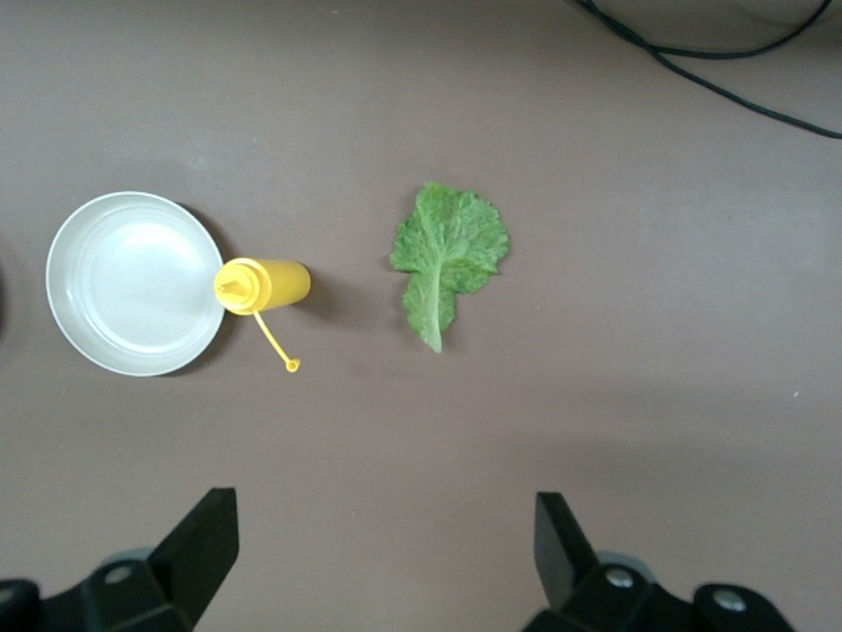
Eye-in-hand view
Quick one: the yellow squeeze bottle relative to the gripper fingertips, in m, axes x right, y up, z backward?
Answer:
(-0.130, 0.085, -0.249)
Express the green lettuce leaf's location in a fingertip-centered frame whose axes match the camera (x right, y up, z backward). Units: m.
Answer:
(0.039, 0.138, -0.370)
